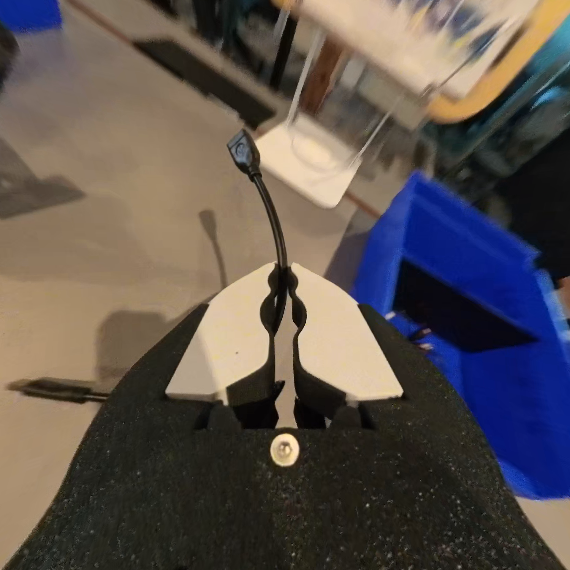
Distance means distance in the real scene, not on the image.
How far from the point at 522,99 is the point at 168,127? Round it. Answer: Approximately 4.07 meters.
Camera-to-point at 522,99 range? Round it. Answer: Approximately 2.65 meters.
Is it the case that the point at 84,395 lies farther from the camera than the point at 104,143? Answer: No.
What's the distance from my viewpoint to the point at 477,281? Round it. Answer: Approximately 0.38 meters.
The point at 87,221 is less than 0.1 meters from camera, true? Answer: No.
Which one is farther, camera-wise: the point at 80,450 or the point at 168,127? Answer: The point at 168,127.
What's the 3D distance the point at 87,221 to the point at 80,450? Round it. Answer: Approximately 0.25 meters.
